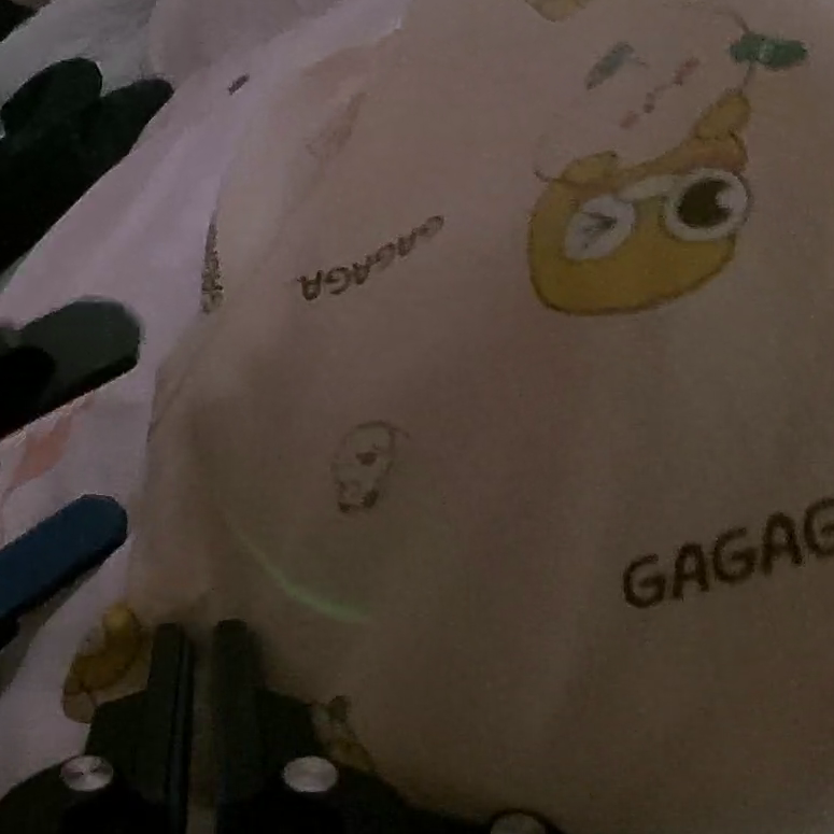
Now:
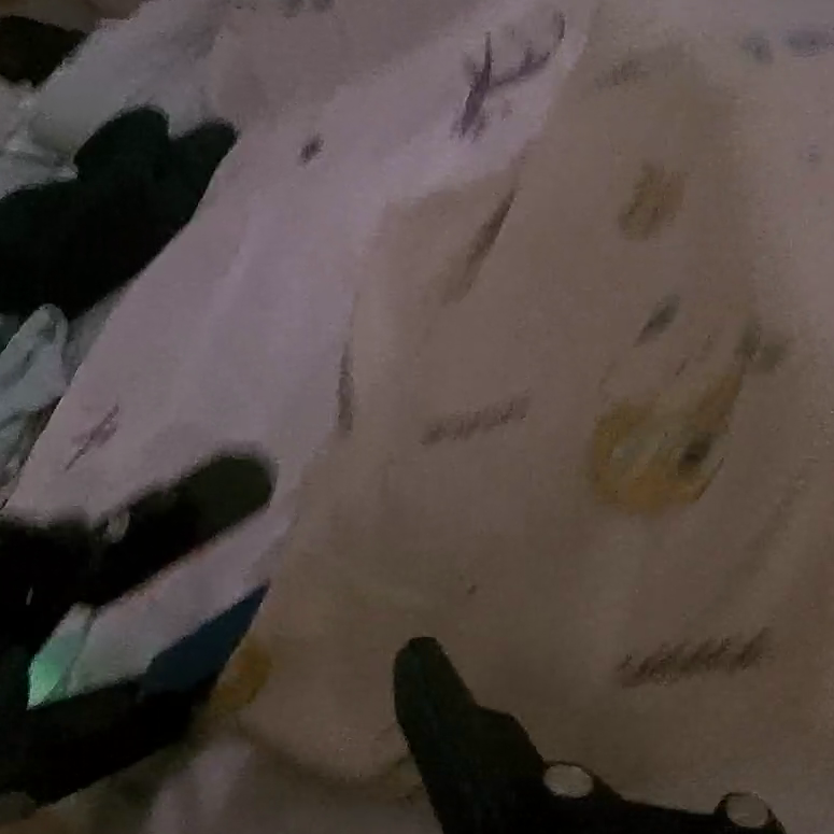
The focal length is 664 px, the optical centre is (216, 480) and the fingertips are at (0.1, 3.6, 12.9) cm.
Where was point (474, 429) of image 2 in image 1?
[371, 269]
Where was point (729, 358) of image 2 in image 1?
[722, 65]
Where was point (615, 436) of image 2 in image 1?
[565, 214]
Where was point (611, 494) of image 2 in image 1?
[571, 297]
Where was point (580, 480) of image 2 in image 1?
[521, 290]
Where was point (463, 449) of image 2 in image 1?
[358, 293]
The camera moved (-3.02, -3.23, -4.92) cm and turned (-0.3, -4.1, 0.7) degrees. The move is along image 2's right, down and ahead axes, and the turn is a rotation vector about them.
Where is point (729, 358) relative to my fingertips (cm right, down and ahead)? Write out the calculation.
Match in image 1: (722, 65)
Lens distortion: too large to triangulate
Depth by eye ≈ 10.9 cm
Right of the camera ≈ 11.0 cm
Down from the camera ≈ -2.6 cm
Offset = (right, down, depth) - fingertips = (11.0, -2.6, 10.9) - (0.1, 3.6, 12.9) = (10.9, -6.2, -2.0) cm
Would the fingertips close on that exact spot? no
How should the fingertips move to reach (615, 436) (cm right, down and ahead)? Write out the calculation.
Match in image 1: (565, 214)
Lens distortion: too large to triangulate
Depth by eye ≈ 12.8 cm
Right of the camera ≈ 8.9 cm
Down from the camera ≈ -1.0 cm
Offset = (right, down, depth) - fingertips = (8.9, -1.0, 12.8) - (0.1, 3.6, 12.9) = (8.8, -4.6, -0.1) cm
Would the fingertips close on that exact spot? no
